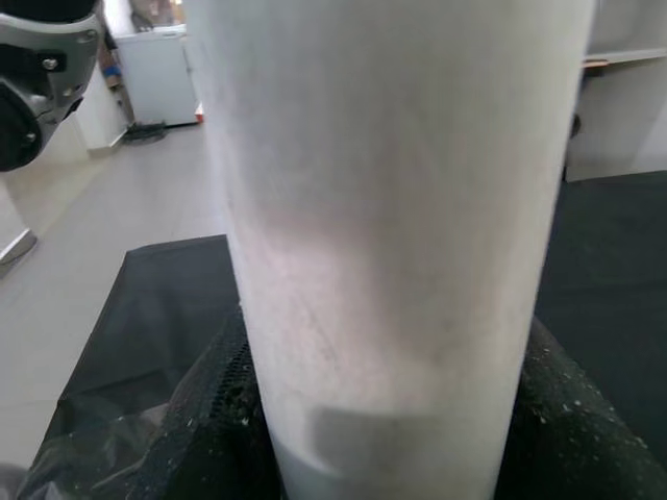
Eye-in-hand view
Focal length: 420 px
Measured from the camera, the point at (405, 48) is 4.5 centimeters away.
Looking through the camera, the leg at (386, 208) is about 5.2 centimeters away.
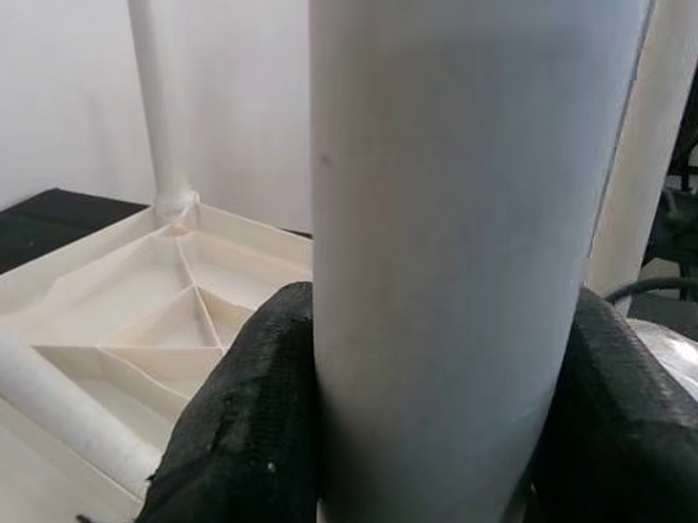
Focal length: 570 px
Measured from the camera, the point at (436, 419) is 6.2 centimeters away.
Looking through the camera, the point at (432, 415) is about 6.1 centimeters away.
